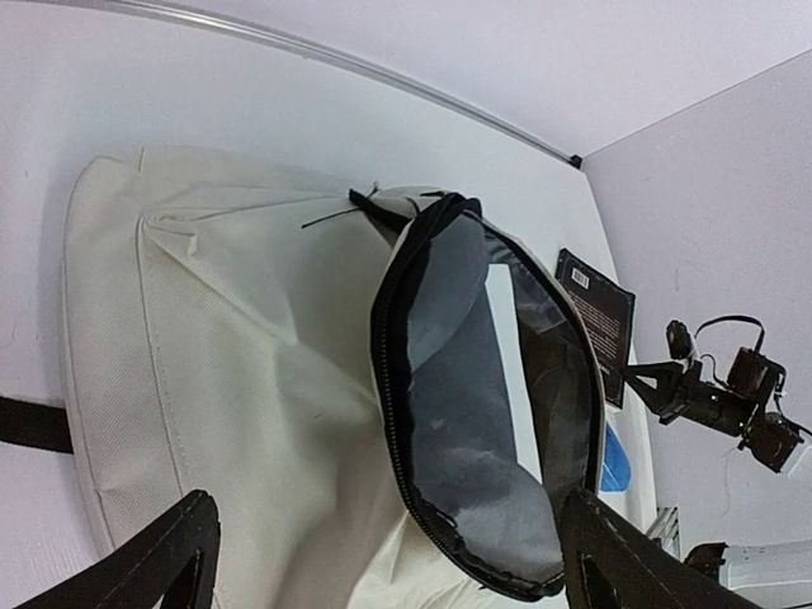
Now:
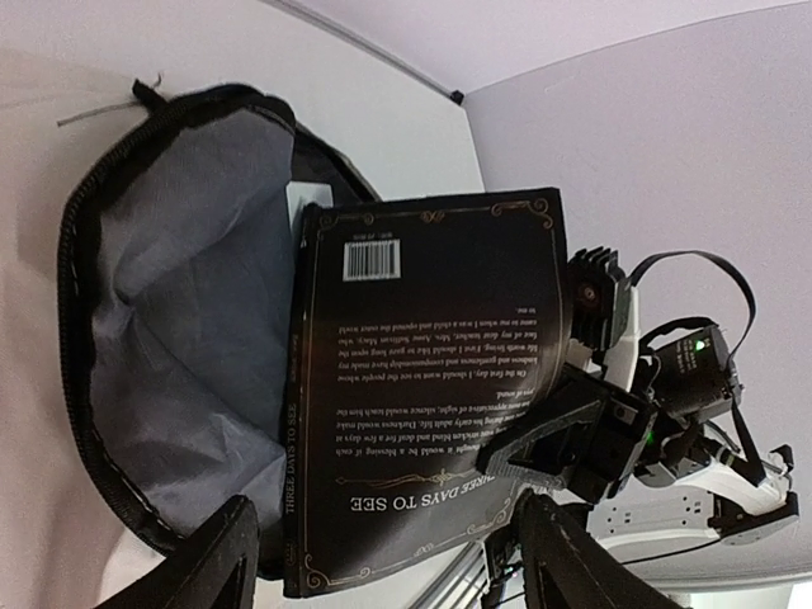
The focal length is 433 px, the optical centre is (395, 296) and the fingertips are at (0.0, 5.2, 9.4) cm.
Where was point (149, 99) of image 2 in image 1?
[365, 205]
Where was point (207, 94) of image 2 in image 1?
[438, 206]
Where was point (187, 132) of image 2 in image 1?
[434, 241]
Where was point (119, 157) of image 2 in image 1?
[402, 269]
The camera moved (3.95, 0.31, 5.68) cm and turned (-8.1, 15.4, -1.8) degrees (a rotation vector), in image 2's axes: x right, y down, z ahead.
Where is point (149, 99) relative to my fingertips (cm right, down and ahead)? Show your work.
In image 1: (365, 205)
Lens distortion: too large to triangulate
Depth by eye ≈ 15.7 cm
Right of the camera ≈ -10.9 cm
Down from the camera ≈ -8.8 cm
Offset = (right, down, depth) − fingertips = (-10.9, -8.8, 15.7) − (0.0, 5.2, 9.4) = (-10.9, -14.0, 6.3) cm
Would closing now pinch that exact spot? no
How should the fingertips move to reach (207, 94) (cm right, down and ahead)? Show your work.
In image 1: (438, 206)
Lens distortion: too large to triangulate
Depth by eye ≈ 13.9 cm
Right of the camera ≈ -7.0 cm
Down from the camera ≈ -7.5 cm
Offset = (right, down, depth) − fingertips = (-7.0, -7.5, 13.9) − (0.0, 5.2, 9.4) = (-7.0, -12.7, 4.5) cm
Would closing now pinch that exact spot? no
